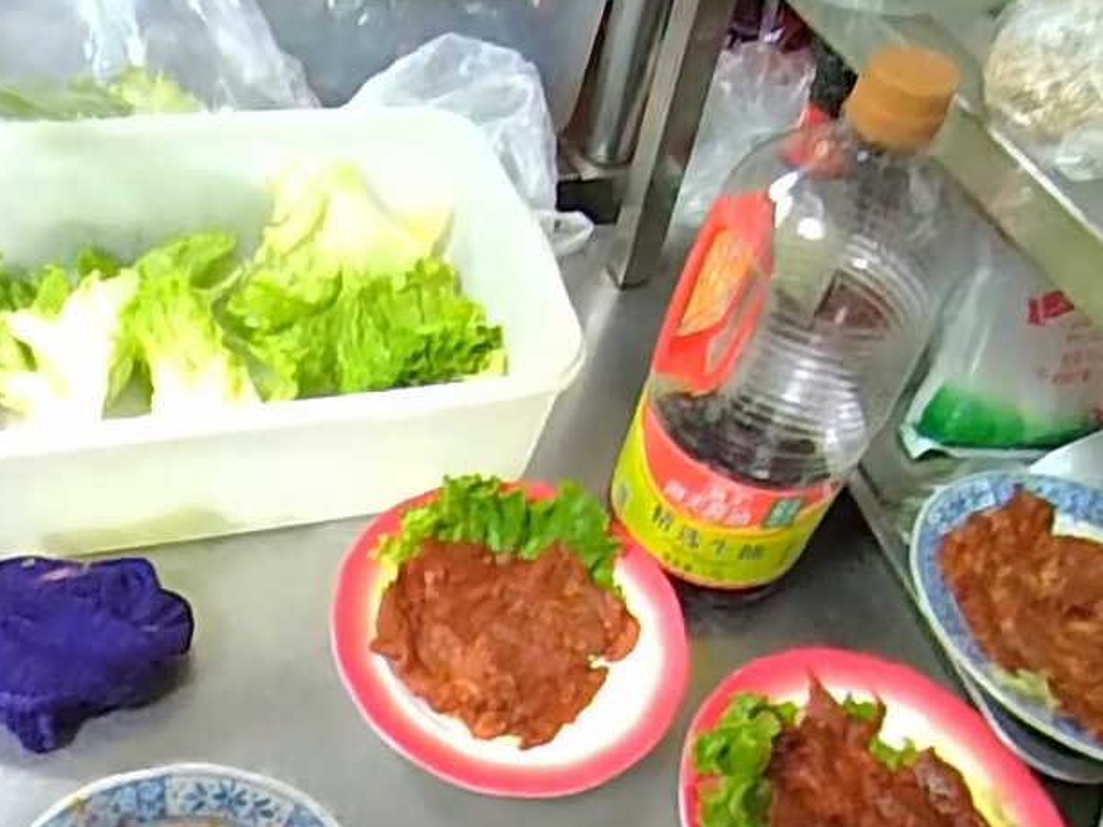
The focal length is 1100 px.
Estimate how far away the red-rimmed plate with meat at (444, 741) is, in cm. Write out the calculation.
Opposite edges: (332, 644), (689, 644)
Real size: about 17.2 cm
Size in pixels = 689 - 332 = 357 px
Depth = focal length * real size / size in pixels = 1100 * 17.2 / 357 = 53.0 cm
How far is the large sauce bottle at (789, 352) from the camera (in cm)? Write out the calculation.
Opposite edges: (932, 50), (669, 574)
Real size: about 26.6 cm
Size in pixels = sqrt((932 - 669)^2 + (574 - 50)^2) = 586 px
Depth = focal length * real size / size in pixels = 1100 * 26.6 / 586 = 49.9 cm
